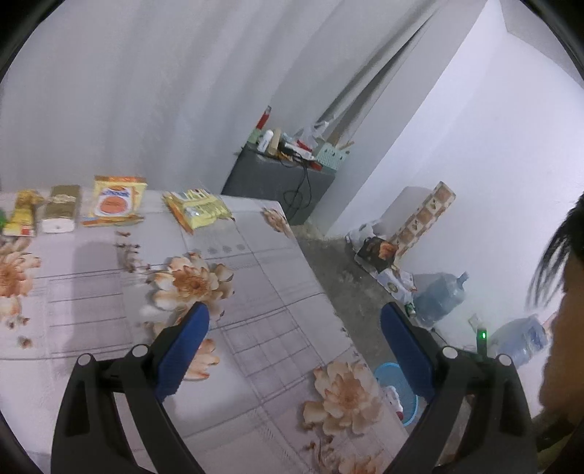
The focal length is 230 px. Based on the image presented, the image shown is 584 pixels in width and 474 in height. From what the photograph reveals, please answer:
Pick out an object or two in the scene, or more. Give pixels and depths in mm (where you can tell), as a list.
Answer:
- olive packet [62, 208]
- dark cabinet [270, 182]: 1013 mm
- flowered tablecloth [256, 292]: 293 mm
- yellow packet [199, 210]: 314 mm
- yellow wrapper [24, 215]

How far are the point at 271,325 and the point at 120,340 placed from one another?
179 mm

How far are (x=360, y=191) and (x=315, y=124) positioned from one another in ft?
1.633

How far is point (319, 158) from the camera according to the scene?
1172 millimetres

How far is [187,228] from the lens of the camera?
0.986ft

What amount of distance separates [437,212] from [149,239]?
1.558 metres

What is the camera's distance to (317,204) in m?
1.485

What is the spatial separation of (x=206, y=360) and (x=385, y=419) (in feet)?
0.831

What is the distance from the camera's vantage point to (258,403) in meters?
0.185

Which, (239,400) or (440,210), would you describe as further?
(440,210)

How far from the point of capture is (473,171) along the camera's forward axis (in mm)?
1157

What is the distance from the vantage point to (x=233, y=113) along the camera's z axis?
0.779 metres

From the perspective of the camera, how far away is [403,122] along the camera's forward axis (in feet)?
3.373

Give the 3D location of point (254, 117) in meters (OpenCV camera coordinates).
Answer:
(-0.160, -0.548, 0.841)

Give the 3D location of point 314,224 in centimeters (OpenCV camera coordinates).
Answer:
(15.8, -14.2, 155.0)

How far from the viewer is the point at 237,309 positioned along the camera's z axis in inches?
10.26

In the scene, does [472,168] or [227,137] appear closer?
[227,137]

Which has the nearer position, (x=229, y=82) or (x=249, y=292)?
(x=249, y=292)
